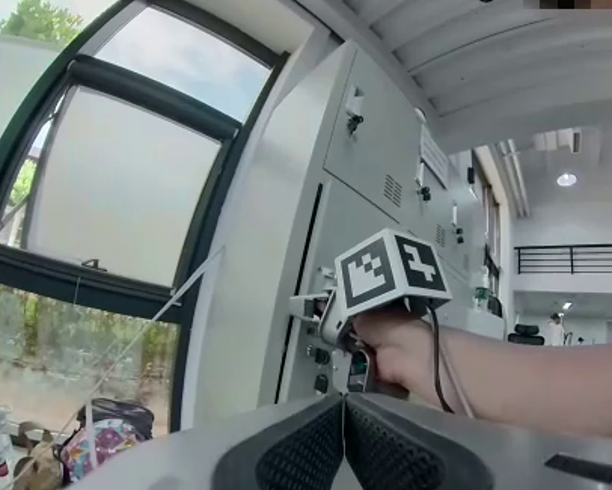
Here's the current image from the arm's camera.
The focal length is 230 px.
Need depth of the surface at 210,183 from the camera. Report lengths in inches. 39.4
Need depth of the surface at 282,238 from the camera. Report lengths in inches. 14.6
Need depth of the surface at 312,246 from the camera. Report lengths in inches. 14.4
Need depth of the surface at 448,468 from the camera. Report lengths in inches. 1.4
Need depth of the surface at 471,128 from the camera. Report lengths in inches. 56.5
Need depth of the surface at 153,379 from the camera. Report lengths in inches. 31.8
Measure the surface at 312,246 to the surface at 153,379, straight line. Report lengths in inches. 39.2
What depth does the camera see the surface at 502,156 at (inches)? 151.3
